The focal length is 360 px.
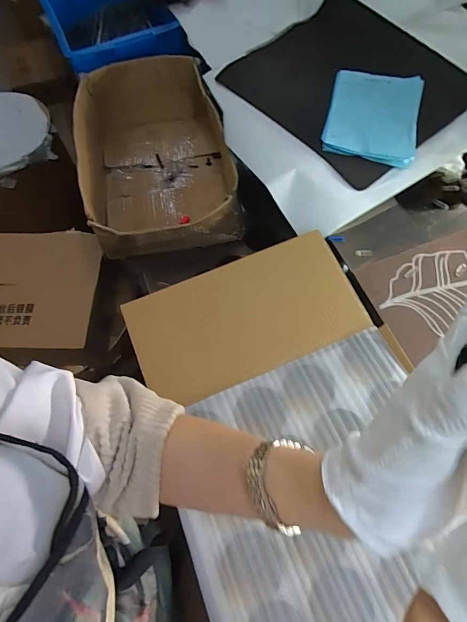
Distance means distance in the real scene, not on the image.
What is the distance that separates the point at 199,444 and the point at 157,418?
0.04m

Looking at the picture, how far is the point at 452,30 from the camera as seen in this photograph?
704mm

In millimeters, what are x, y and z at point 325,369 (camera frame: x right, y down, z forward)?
(121, 77, 473)

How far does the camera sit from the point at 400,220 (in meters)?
0.56

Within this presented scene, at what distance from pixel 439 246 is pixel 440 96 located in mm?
362

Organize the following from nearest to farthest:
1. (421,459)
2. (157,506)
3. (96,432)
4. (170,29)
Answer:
(421,459)
(96,432)
(157,506)
(170,29)

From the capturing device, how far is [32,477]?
22.4 centimetres

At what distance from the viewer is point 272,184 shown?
0.57 meters

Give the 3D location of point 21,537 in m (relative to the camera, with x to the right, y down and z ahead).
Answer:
(-0.119, 0.128, 0.210)

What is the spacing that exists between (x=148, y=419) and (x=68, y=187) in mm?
1121

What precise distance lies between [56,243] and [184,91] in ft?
1.56

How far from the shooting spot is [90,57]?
0.79m

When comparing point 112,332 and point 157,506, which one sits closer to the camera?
point 157,506

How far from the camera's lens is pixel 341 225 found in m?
0.56

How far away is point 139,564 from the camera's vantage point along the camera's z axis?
356 millimetres

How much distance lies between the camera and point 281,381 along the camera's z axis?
0.47m

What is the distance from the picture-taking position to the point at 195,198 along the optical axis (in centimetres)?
74.3

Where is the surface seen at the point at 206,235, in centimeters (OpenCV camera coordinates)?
(-5.0, -14.0, 66.5)

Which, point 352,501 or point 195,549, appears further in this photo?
point 195,549

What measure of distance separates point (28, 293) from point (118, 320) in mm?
208

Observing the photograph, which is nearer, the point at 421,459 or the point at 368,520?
the point at 421,459

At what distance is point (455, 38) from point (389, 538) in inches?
37.09

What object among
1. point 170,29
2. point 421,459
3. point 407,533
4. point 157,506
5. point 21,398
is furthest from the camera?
point 170,29
